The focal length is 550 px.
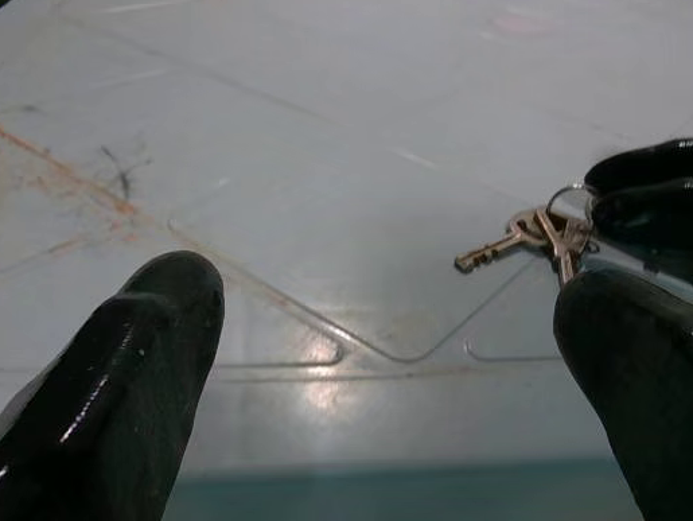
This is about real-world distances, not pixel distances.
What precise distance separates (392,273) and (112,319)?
13.2 cm

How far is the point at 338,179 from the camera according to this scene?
24.1cm

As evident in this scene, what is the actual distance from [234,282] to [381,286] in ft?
0.165

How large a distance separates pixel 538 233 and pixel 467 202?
34 millimetres

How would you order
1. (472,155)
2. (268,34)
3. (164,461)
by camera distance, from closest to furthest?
(164,461), (472,155), (268,34)

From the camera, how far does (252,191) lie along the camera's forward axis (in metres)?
0.227

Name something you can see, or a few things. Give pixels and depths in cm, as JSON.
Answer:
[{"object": "keys", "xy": [524, 238], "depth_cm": 21.5}]

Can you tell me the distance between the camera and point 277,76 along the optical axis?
323 millimetres

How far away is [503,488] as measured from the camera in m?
0.150

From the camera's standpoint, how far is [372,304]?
183 millimetres

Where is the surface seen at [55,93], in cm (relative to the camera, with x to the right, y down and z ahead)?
(-14.8, -8.5, 27.4)

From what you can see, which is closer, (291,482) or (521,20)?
(291,482)

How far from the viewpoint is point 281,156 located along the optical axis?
9.90 inches

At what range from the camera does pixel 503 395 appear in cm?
16.1

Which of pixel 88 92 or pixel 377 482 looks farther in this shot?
pixel 88 92

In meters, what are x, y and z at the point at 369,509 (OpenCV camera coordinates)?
(0.006, 0.066, 0.146)

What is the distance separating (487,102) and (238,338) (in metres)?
0.234

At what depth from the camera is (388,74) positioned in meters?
0.346
